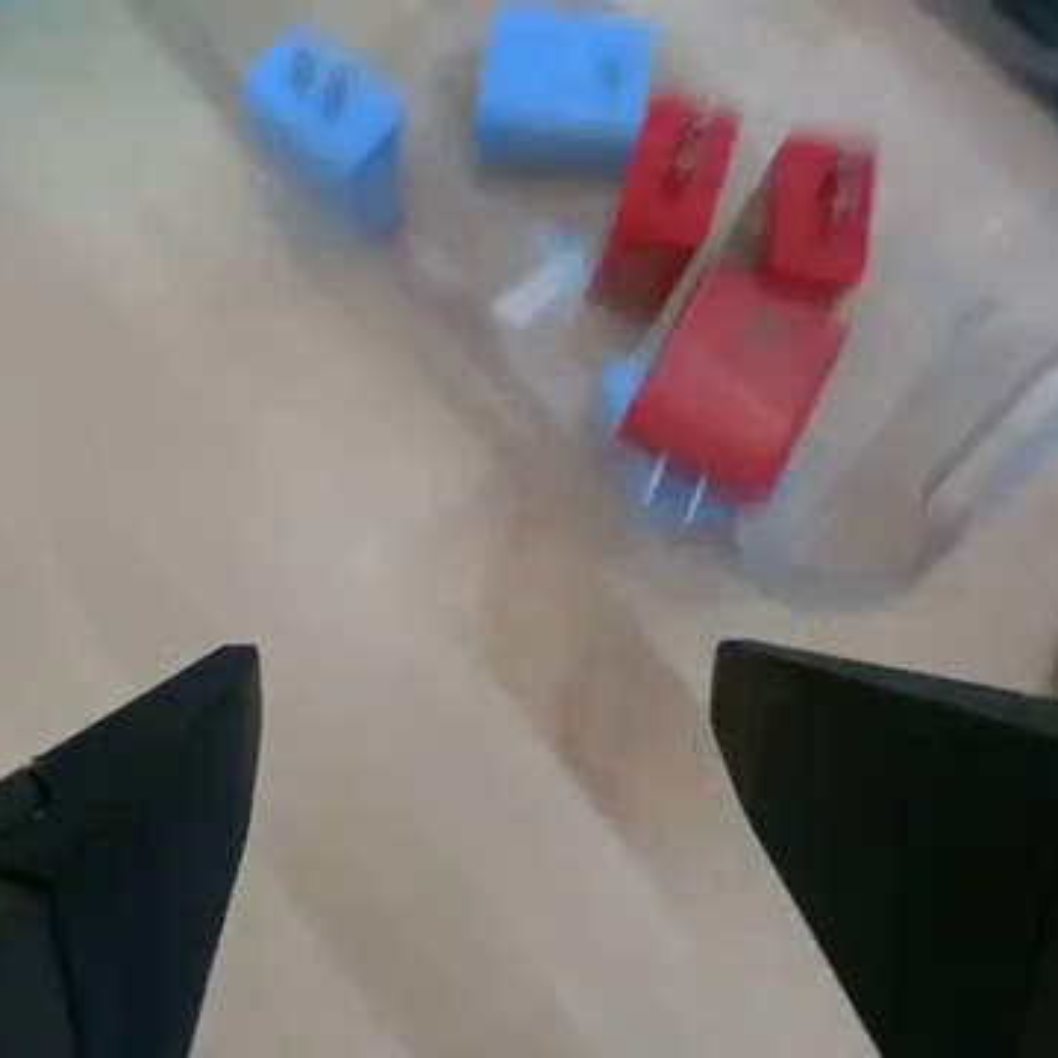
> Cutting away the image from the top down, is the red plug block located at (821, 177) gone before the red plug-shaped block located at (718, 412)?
yes
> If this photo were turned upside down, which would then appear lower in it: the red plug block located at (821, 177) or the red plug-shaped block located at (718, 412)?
the red plug block
